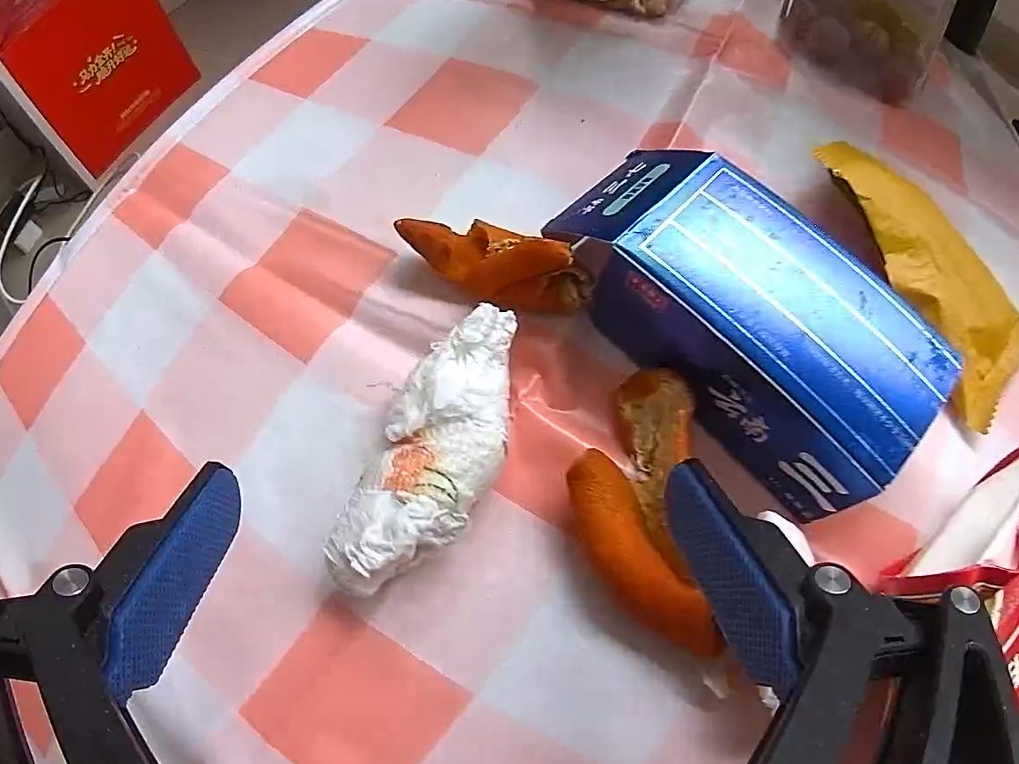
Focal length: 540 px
the tissue wad at (434,462) width (real) - 34 millimeters.
the tissue wad at (434,462) distance to camera - 140 millimeters.
